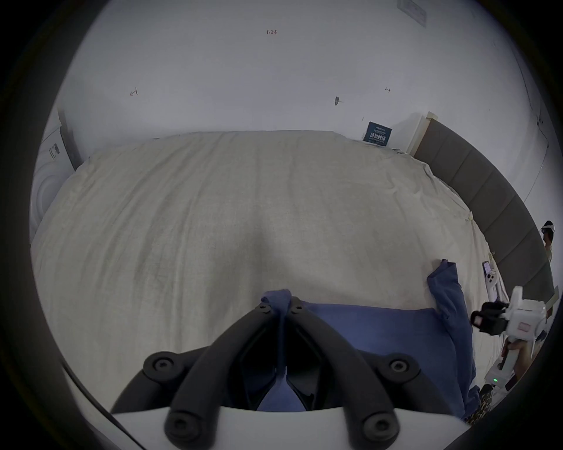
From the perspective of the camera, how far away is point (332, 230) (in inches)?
12.20

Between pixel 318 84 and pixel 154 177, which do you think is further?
pixel 318 84

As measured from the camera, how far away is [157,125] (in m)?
0.56

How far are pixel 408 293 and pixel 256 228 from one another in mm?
314

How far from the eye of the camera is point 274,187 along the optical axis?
1.211ft

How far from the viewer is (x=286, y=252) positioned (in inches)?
10.51

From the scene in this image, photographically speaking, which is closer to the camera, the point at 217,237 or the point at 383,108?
the point at 217,237

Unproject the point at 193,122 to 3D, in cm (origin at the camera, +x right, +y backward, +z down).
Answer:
(-41.7, -61.0, -48.8)

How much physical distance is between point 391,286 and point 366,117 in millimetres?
849

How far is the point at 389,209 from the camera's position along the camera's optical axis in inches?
14.89

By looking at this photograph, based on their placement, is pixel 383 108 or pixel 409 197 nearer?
pixel 409 197

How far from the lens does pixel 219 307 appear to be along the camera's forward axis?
0.20 metres

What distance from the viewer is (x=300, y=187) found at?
38.3 centimetres

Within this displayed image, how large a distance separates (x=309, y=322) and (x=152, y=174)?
517 millimetres

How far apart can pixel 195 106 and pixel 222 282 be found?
0.77 m

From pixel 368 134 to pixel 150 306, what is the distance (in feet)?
3.60

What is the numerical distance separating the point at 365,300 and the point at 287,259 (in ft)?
0.48

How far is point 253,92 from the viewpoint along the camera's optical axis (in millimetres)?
562

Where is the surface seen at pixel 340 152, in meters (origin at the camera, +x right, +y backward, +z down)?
(0.224, -0.569, -0.279)

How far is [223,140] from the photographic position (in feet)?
1.77

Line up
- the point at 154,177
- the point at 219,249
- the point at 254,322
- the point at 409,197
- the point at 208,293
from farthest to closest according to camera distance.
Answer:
the point at 409,197 > the point at 154,177 > the point at 219,249 > the point at 208,293 > the point at 254,322

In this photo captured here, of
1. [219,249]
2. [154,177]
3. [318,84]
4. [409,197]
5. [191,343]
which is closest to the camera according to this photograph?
[191,343]

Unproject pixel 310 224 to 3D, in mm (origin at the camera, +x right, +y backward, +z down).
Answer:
(55, -312, -2)
